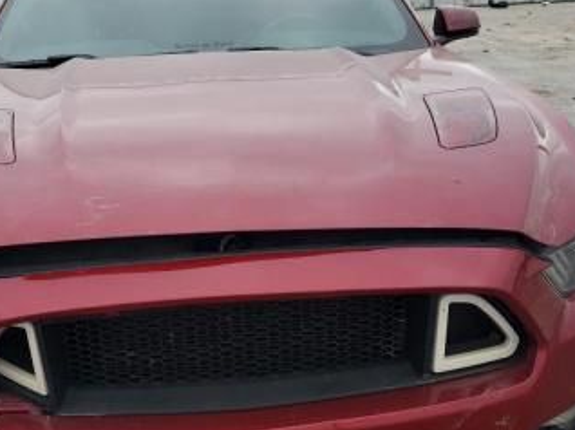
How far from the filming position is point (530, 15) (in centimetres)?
1700

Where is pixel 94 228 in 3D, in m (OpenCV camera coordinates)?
(-0.38, 0.03, 1.79)

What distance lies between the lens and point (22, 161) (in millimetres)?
2053

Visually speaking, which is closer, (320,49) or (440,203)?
(440,203)

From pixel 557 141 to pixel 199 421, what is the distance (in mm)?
1153

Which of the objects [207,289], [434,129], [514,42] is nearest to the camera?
[207,289]

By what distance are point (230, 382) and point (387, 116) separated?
81cm

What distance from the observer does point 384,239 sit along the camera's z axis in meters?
1.86

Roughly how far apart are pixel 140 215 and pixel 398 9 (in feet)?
6.76

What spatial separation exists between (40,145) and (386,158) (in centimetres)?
81

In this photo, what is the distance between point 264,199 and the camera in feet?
6.13

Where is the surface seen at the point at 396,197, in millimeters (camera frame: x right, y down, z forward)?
(225, -35, 1907)

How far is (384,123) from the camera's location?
2.22 metres

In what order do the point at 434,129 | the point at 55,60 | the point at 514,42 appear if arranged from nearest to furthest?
the point at 434,129, the point at 55,60, the point at 514,42

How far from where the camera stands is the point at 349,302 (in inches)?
73.9

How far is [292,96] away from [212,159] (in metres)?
0.50

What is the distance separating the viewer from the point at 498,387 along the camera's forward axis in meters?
1.87

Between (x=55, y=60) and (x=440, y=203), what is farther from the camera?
(x=55, y=60)

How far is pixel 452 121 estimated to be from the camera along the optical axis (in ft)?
7.43

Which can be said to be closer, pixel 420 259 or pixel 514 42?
pixel 420 259

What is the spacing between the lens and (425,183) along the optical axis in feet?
6.45

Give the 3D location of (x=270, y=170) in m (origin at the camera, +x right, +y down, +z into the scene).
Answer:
(-0.04, -0.10, 1.97)

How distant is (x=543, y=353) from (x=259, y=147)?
754mm
